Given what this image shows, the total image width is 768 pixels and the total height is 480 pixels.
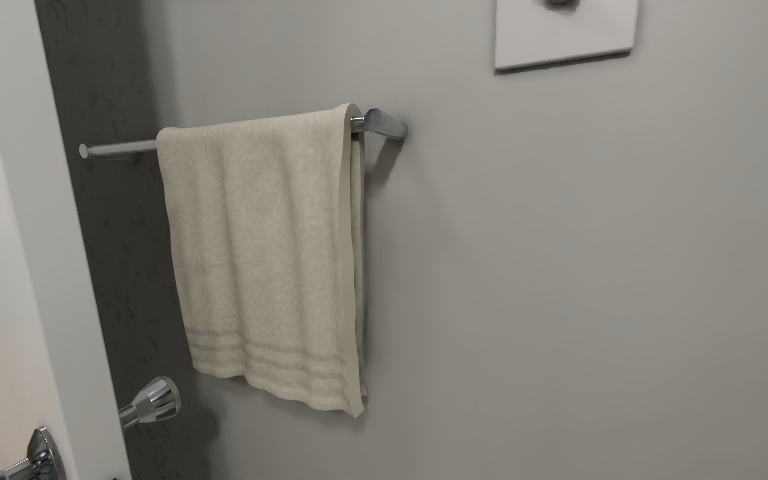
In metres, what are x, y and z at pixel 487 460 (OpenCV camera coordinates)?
(0.115, 0.245, 0.349)

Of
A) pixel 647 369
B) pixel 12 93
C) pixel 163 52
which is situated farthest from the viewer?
pixel 163 52

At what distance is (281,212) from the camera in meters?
0.318

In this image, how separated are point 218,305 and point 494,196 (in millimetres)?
330

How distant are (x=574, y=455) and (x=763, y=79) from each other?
0.346 metres

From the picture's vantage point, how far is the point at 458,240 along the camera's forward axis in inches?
12.51

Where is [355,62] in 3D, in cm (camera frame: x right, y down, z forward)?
(-3.0, -18.4, 32.6)

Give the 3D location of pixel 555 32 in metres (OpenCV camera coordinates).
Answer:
(0.137, -0.166, 0.252)

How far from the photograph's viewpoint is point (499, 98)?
28.1 cm

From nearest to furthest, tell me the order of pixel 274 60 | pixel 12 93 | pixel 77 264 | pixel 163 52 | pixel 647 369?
pixel 12 93 < pixel 77 264 < pixel 647 369 < pixel 274 60 < pixel 163 52

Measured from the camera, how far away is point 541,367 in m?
0.309

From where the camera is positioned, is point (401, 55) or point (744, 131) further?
point (401, 55)

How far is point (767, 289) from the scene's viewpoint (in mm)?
235

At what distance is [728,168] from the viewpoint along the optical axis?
231 millimetres

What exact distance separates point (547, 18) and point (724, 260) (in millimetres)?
233

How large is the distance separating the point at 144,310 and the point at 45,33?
1.604 feet

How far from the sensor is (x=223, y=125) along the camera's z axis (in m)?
0.327

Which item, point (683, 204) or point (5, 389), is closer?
point (683, 204)

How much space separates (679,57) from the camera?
0.757 feet

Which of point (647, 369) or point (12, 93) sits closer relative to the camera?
point (12, 93)

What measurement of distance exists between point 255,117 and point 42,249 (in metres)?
0.240

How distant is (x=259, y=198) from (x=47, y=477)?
30.2 cm

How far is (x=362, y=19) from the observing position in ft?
1.034
